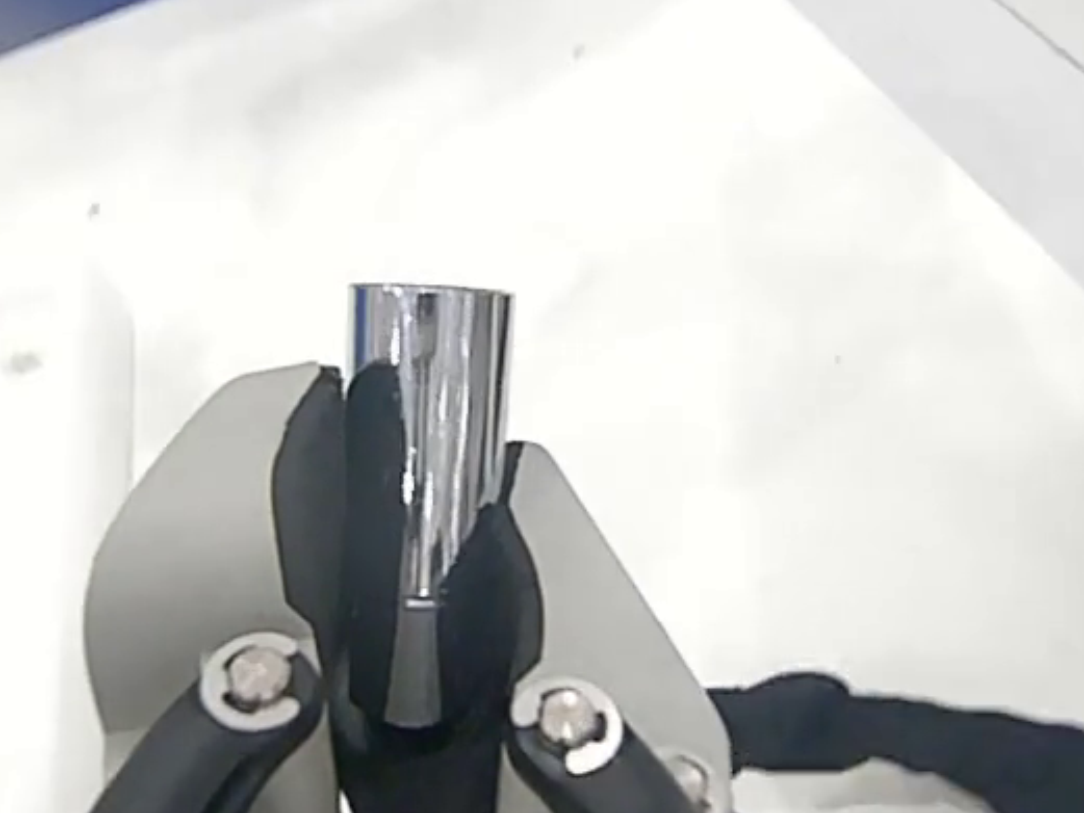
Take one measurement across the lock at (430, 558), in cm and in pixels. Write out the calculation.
Physical size ≈ 5.2 cm
Opposite edges: (430, 283), (430, 724)
Apparent size = 724 - 283 = 441 px
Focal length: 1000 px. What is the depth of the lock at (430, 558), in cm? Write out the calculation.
Distance from the camera = focal length * physical size / apparent size = 1000 * 5.2 / 441 = 11.8 cm
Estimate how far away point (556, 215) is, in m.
0.427
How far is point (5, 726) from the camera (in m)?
0.300
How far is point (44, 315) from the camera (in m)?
0.411
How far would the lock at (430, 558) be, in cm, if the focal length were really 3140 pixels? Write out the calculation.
Distance from the camera = focal length * physical size / apparent size = 3140 * 5.2 / 441 = 37.0 cm
